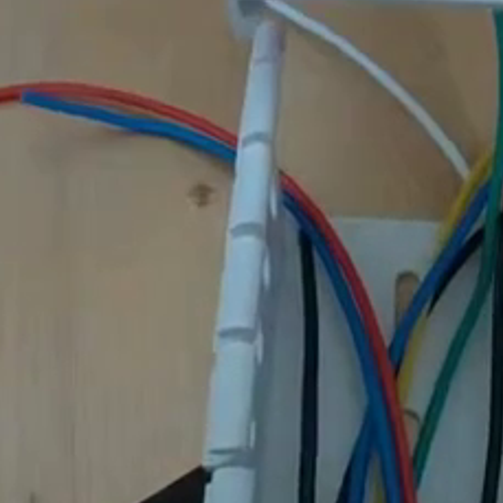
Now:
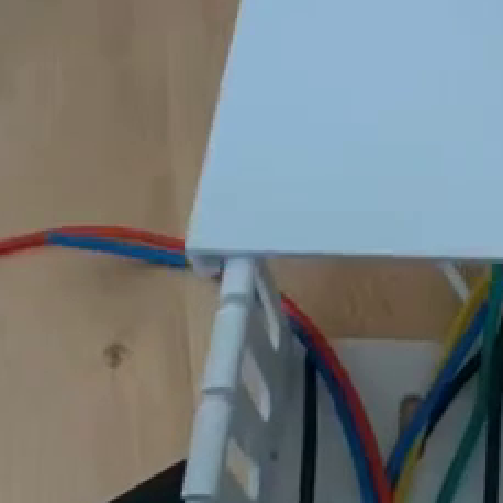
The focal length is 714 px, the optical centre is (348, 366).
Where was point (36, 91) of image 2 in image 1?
out of view
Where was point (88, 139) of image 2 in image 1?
out of view
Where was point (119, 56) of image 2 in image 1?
out of view
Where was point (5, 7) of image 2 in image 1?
out of view
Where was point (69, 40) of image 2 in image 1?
out of view
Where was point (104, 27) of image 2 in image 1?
out of view
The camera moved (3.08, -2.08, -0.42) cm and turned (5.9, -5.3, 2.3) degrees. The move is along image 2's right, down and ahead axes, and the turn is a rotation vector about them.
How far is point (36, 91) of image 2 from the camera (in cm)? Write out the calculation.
Same point in image 1: out of view, so can't triangulate
Estimated depth: about 19.5 cm
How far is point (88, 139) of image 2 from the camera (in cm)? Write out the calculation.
Same point in image 1: out of view, so can't triangulate
Estimated depth: about 18.4 cm
